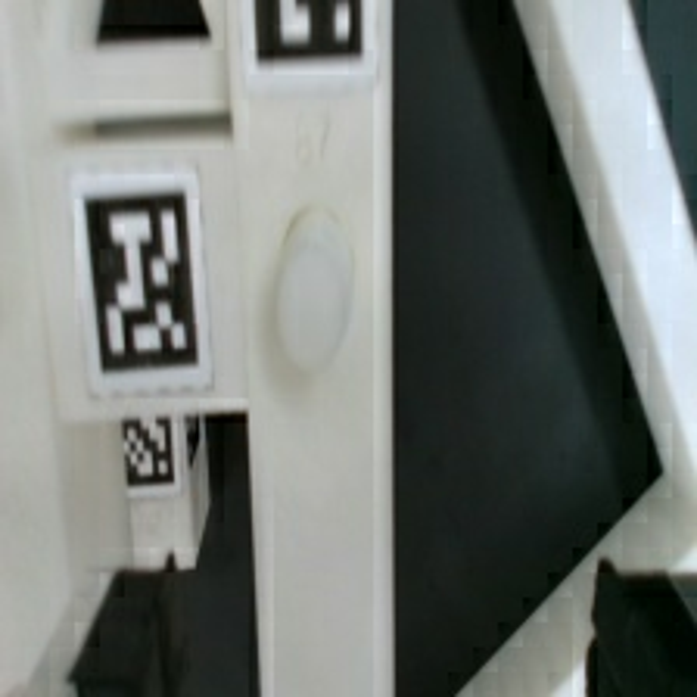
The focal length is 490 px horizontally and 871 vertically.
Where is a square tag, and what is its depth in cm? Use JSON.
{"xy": [138, 275], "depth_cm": 9.8}
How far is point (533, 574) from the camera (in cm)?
22.5
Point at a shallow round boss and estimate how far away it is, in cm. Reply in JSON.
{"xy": [312, 287], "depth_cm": 8.3}
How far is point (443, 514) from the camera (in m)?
0.219
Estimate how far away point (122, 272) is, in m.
0.098
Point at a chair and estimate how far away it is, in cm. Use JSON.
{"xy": [297, 499], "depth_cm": 10.7}
